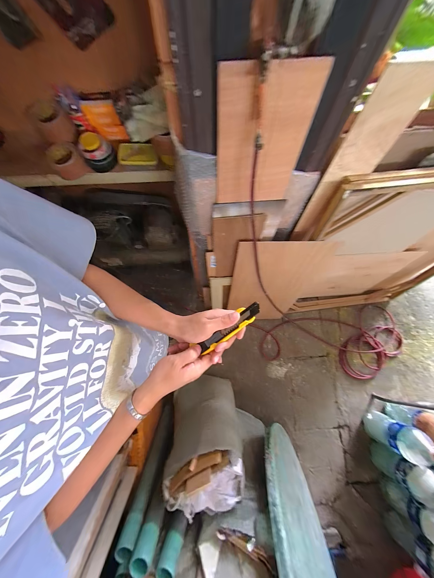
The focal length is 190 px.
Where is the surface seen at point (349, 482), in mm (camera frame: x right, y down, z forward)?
(864, 1263, 1222)

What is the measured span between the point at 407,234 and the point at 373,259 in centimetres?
19.7

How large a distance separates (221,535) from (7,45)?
1.658 metres

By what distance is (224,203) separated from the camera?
0.603 metres

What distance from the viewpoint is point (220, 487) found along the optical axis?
0.667 meters

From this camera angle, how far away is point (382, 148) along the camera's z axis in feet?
1.667

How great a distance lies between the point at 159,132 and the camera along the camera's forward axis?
556 mm

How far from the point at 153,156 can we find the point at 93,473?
81.5cm

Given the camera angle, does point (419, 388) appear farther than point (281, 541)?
Yes

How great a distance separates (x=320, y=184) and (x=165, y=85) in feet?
1.617

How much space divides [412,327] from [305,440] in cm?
117.6

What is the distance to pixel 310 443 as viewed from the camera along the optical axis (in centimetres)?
128.5

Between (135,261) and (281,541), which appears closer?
(281,541)

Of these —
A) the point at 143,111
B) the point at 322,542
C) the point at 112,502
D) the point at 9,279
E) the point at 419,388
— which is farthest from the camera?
the point at 419,388

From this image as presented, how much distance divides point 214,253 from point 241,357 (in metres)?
0.891

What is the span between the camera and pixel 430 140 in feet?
1.910

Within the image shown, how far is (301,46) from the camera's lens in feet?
1.069

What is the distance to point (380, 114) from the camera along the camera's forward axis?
0.438m

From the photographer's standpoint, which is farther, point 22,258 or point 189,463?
point 189,463

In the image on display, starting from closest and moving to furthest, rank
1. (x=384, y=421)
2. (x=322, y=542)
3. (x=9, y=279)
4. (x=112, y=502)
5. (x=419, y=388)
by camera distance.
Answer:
(x=9, y=279) < (x=112, y=502) < (x=322, y=542) < (x=384, y=421) < (x=419, y=388)

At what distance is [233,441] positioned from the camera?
32.57 inches

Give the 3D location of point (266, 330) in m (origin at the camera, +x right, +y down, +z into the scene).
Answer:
(0.372, 0.312, 1.403)

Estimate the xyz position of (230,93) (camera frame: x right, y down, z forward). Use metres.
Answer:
(0.028, -0.387, 0.371)
